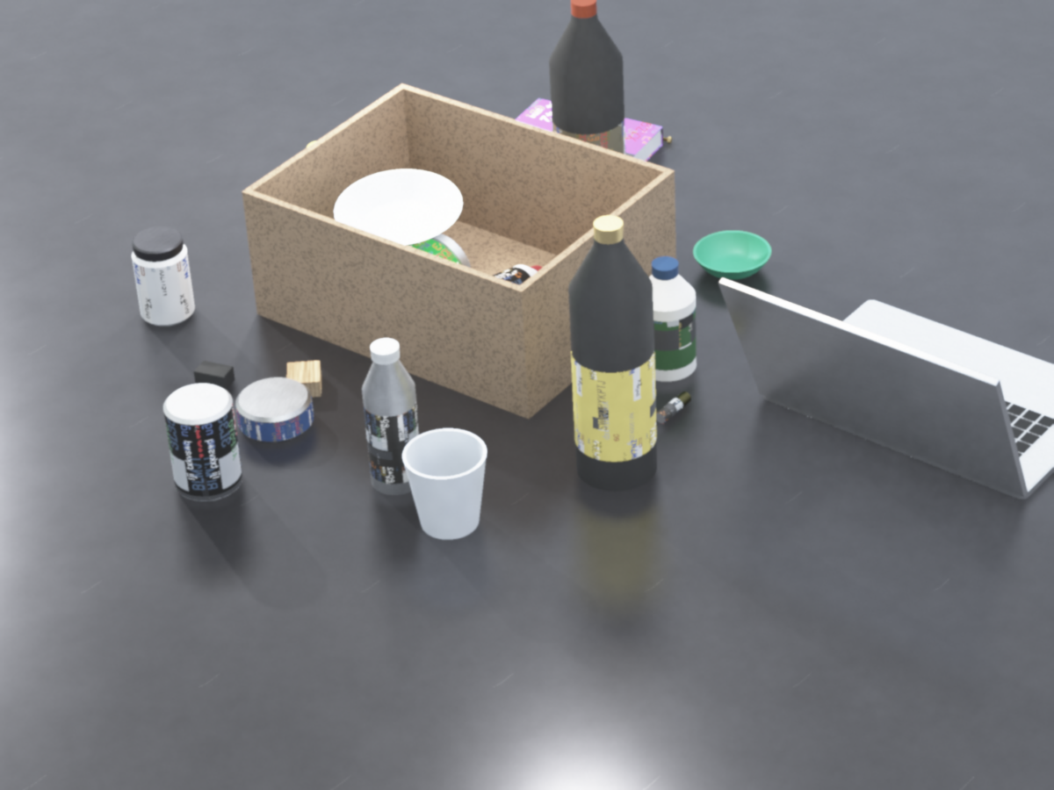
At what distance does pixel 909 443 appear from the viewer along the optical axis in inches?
114.47

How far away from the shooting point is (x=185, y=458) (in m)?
2.89

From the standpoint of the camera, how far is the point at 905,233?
10.831 feet

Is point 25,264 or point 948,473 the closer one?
point 948,473

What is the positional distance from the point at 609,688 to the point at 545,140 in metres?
0.81

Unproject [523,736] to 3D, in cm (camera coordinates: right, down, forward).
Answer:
(-0.4, 32.8, 259.7)

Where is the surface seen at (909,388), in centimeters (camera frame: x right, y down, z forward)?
(39.7, -0.7, 280.5)

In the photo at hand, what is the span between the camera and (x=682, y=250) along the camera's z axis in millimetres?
3293

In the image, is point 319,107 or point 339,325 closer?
point 339,325

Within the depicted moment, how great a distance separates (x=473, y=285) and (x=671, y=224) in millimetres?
304

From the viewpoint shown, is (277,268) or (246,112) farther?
(246,112)

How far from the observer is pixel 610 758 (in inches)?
100.99

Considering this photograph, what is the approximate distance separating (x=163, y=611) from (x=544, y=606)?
39.1cm

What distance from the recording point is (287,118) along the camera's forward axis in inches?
142.04

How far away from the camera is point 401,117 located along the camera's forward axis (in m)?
3.32

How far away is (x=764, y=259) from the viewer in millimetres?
3236

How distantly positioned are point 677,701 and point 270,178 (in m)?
0.88

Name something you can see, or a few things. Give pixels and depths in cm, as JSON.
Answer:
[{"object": "block", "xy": [306, 375], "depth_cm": 307.5}, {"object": "can", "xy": [203, 442], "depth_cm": 287.4}]
